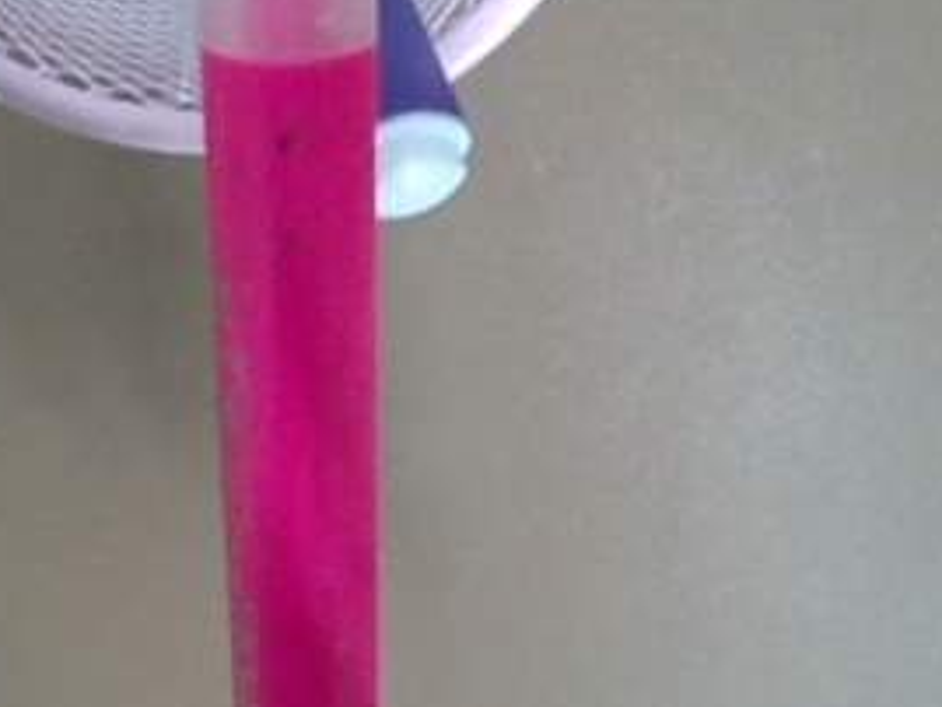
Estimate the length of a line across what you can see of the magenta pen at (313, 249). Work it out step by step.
Physical size ~ 1.4 cm
Endpoints: (211, 250), (375, 249)
Size in pixels = sqrt((375 - 211)**2 + (250 - 249)**2) = 164 px
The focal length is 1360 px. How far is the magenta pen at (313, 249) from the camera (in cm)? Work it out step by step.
Distance from the camera = focal length * physical size / size in pixels = 1360 * 1.4 / 164 = 11.6 cm
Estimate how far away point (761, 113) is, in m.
0.273
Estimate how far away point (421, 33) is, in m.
0.142
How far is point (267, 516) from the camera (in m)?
0.125
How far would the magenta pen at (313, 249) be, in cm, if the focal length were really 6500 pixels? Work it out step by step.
Distance from the camera = focal length * physical size / size in pixels = 6500 * 1.4 / 164 = 55.5 cm
